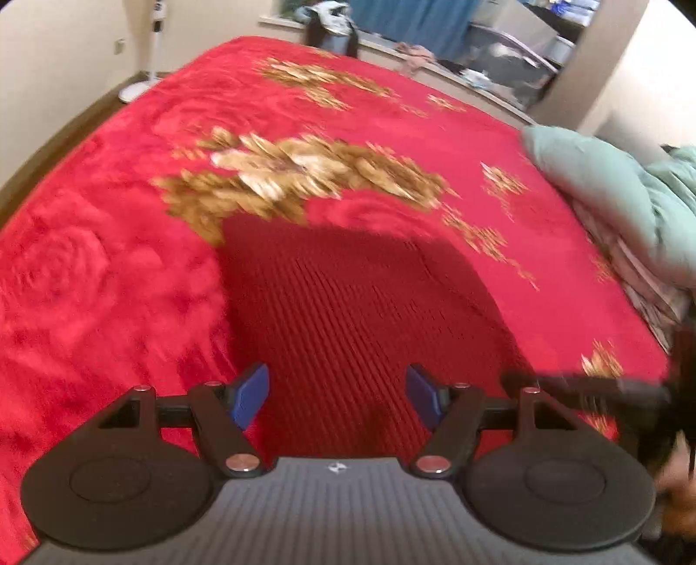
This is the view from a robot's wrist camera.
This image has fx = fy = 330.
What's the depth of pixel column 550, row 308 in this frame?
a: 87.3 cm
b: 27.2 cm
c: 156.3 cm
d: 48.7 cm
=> d
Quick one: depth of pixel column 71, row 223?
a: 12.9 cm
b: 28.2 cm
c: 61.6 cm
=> b
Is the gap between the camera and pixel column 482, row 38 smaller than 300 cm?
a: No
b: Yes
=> b
